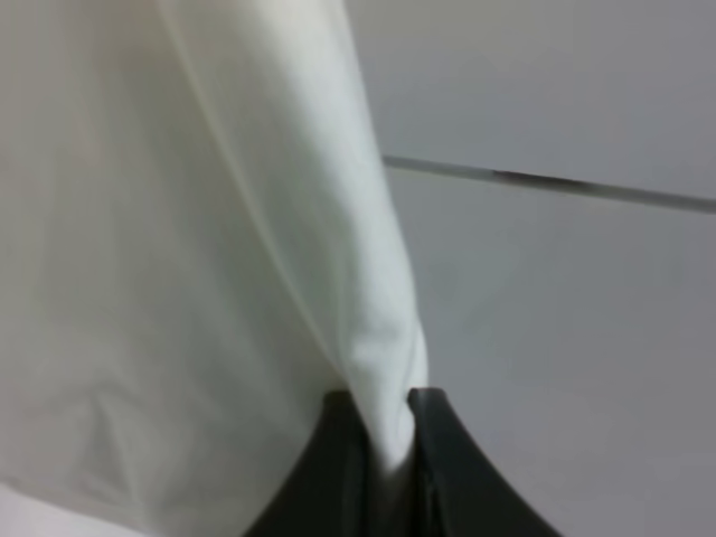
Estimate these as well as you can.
Along the camera's viewing axis, pixel <652, 309> is 334mm out.
Along the camera's viewing axis, pixel <606, 368> is 343mm out.
The plain wall at <582, 312> and pixel <606, 93> are 114mm apart.
Along the camera's viewing axis, the plain wall at <582, 312> is 352mm out.
The distance from pixel <596, 131> to pixel <476, 348> is 133mm.
The range from the camera to pixel <628, 133> is 347mm.
